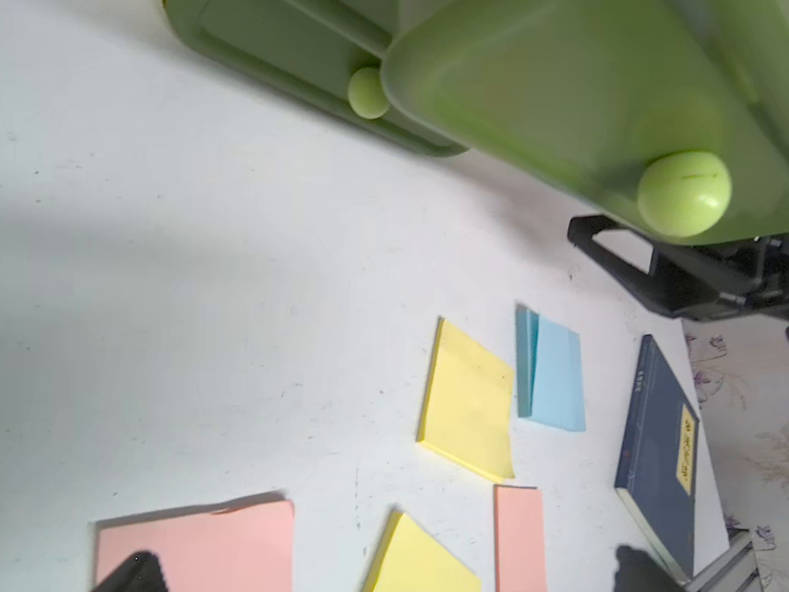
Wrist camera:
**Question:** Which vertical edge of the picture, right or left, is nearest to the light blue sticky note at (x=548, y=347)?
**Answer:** right

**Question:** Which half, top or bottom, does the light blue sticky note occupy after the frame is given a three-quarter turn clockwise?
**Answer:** top

